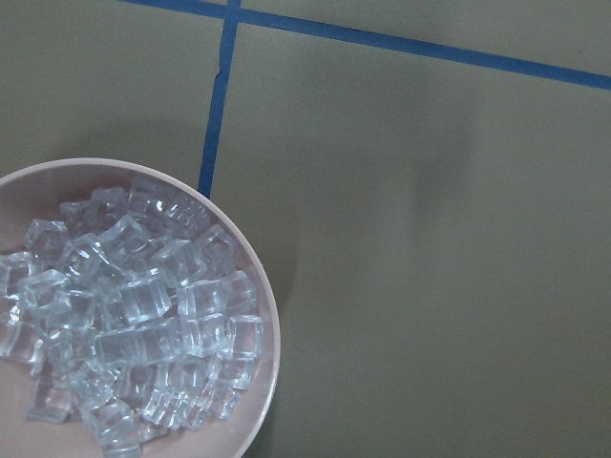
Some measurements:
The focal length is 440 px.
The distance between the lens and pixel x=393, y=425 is 35 centimeters.
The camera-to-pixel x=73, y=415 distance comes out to 29 centimeters.
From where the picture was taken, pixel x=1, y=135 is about 32 centimeters away.
